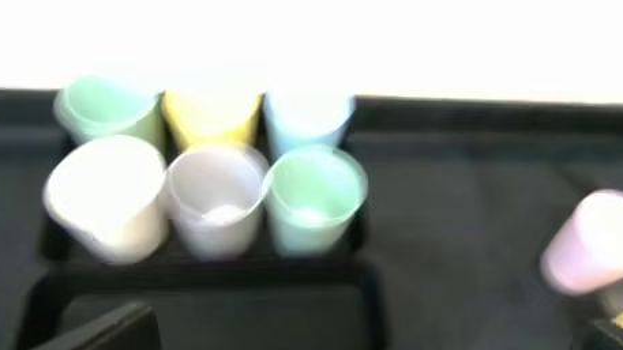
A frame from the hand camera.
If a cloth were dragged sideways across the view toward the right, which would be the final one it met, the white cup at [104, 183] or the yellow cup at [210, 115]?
the yellow cup
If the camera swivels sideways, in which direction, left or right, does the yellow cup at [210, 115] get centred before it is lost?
left
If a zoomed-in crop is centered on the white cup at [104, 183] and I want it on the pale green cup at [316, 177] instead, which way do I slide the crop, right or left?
right
